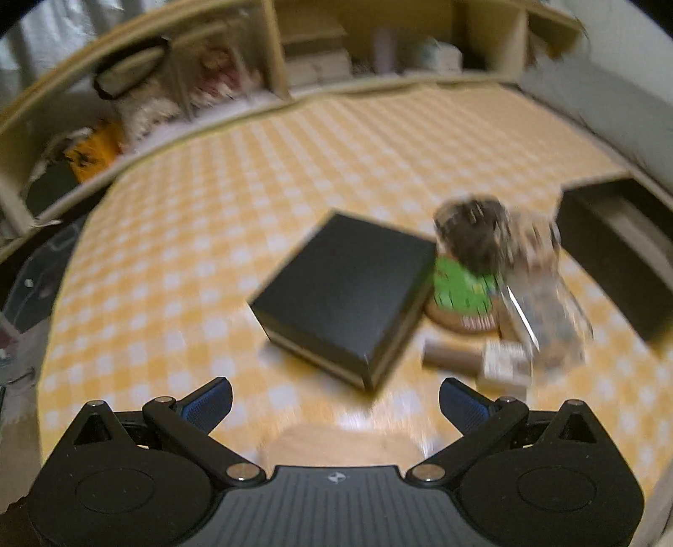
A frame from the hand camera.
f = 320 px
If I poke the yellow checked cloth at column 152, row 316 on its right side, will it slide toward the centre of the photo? No
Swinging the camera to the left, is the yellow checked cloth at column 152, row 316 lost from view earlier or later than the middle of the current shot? Later
